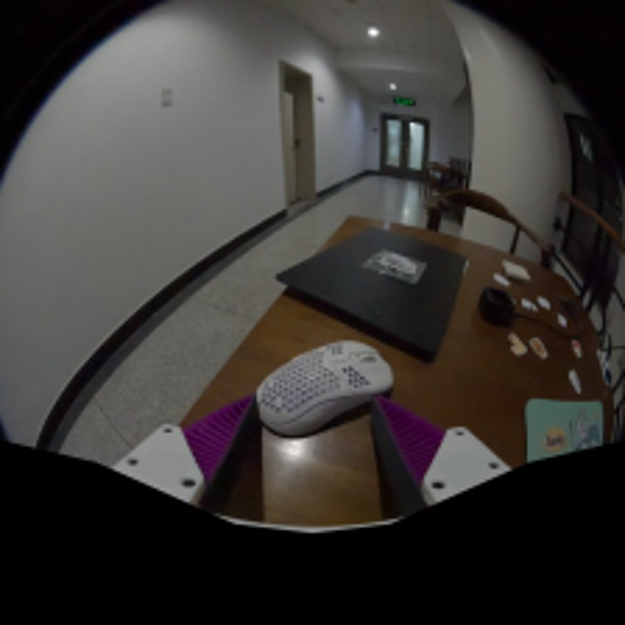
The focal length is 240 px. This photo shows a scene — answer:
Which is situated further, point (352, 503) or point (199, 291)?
point (199, 291)

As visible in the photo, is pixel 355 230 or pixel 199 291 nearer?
pixel 355 230

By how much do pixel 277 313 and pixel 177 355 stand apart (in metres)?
1.200

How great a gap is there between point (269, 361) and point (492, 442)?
242 millimetres

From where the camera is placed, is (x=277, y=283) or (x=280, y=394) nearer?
(x=280, y=394)

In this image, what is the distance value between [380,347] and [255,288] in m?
1.560

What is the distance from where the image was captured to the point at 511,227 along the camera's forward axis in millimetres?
1194

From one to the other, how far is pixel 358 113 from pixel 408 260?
606.5 cm

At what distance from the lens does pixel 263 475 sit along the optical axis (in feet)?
0.504

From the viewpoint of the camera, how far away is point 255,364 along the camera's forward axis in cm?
24.3

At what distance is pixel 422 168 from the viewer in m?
5.417

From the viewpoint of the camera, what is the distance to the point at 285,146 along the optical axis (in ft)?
8.913

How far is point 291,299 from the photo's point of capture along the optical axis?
0.327m

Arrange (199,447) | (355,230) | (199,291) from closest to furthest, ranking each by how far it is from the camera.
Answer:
(199,447) → (355,230) → (199,291)

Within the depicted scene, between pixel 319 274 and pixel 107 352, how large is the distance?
157.7 cm

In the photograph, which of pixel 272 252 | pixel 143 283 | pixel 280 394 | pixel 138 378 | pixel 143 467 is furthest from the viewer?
pixel 272 252

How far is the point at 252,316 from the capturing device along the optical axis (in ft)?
4.893

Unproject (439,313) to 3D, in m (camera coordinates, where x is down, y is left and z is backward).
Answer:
(0.003, -0.158, -0.277)

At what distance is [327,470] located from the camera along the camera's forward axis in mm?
157

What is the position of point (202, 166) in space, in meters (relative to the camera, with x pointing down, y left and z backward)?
(-1.107, 0.843, -1.471)

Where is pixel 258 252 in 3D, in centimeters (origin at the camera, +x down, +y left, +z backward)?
(-54.6, 50.8, -217.6)

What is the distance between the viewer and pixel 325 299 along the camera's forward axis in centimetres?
29.7

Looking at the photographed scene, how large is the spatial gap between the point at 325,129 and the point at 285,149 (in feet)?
3.254
